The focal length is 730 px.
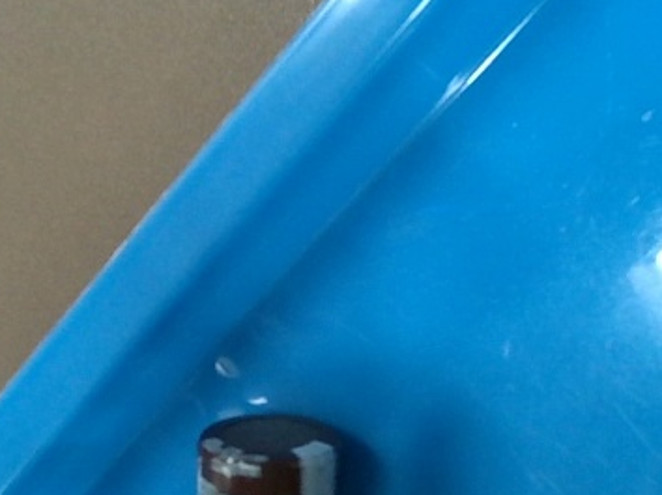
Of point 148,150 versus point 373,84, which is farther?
point 148,150

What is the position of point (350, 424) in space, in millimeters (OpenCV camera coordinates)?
(4, 40, 158)

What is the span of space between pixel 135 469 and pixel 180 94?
8.7 centimetres

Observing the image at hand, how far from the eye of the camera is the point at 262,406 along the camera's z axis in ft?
0.527

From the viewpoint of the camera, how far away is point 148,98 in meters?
0.161

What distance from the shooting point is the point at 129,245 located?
0.130m

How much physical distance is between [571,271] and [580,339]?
14mm

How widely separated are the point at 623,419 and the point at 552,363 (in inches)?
0.74

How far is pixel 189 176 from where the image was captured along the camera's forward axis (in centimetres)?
12.7

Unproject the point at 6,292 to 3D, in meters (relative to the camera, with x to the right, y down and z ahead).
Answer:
(-0.078, 0.011, 0.171)

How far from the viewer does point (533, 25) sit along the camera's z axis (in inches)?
5.66

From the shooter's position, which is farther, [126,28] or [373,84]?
[126,28]

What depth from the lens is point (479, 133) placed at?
5.79 inches

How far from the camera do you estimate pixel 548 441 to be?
0.498ft

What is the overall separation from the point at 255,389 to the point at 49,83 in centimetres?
8.3

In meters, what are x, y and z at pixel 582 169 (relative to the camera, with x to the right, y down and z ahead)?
(0.049, -0.015, 0.145)

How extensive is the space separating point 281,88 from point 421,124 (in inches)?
1.44

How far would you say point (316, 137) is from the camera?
0.124 meters

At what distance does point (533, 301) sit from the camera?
14.9 cm

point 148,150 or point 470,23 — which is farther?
point 148,150

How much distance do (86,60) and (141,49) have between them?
1.3 cm
